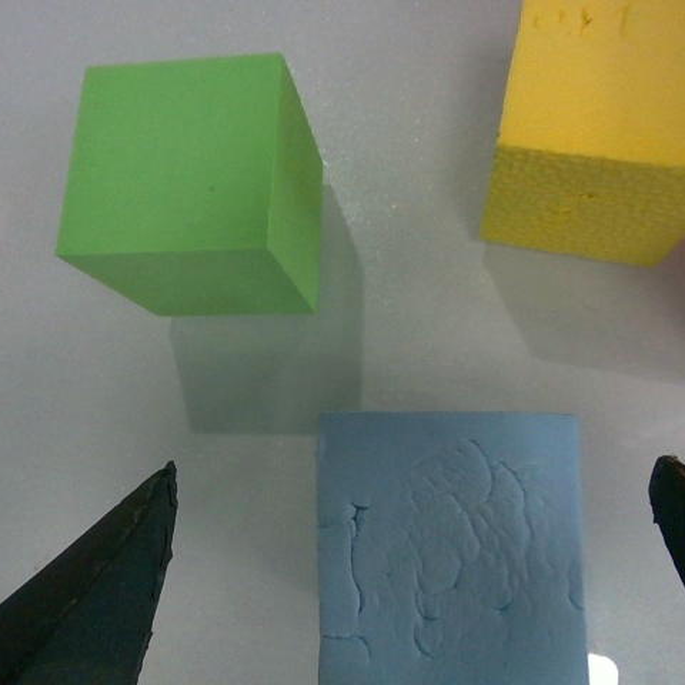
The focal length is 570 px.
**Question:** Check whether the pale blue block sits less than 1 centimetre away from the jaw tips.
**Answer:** No.

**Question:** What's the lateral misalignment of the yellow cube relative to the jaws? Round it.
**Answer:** 6 centimetres right.

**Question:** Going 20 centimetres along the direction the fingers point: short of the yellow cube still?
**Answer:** No.

